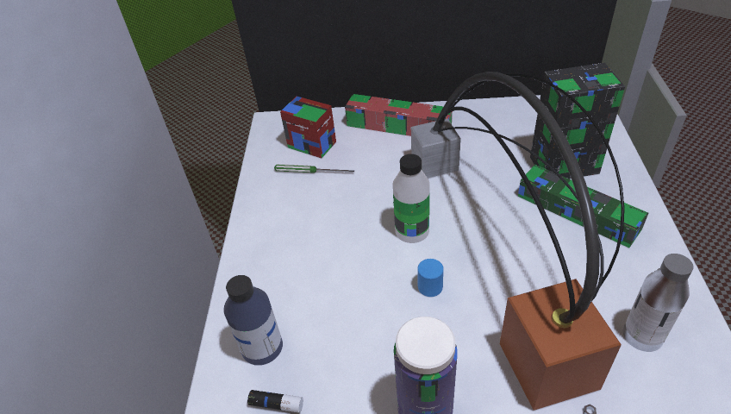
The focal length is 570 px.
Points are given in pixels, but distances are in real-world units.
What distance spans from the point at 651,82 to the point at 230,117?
182.5 cm

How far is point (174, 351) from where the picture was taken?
45.72 inches

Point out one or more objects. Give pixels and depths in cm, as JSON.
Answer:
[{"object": "screwdriver", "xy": [303, 168], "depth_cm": 99.2}, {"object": "box", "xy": [572, 122], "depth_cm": 85.6}, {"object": "bottle", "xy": [659, 304], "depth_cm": 65.0}]

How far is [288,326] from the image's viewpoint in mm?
780

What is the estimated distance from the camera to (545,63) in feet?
3.769

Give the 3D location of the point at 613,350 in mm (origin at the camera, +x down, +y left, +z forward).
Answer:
(155, -267, 616)

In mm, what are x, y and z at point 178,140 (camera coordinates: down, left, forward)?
(-310, 866, 2655)

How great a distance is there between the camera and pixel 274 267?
85.4cm

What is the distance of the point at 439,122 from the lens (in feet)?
3.018

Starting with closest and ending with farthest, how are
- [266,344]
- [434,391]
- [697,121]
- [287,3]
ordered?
[434,391]
[266,344]
[287,3]
[697,121]

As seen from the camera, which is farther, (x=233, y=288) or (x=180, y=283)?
(x=180, y=283)

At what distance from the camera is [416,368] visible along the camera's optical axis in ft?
1.838

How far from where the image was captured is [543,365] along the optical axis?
606 millimetres

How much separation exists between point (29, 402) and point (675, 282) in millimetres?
776

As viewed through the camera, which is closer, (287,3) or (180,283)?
(287,3)

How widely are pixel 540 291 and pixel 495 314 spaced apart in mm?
117

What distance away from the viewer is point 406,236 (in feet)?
2.825

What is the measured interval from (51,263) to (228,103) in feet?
7.136
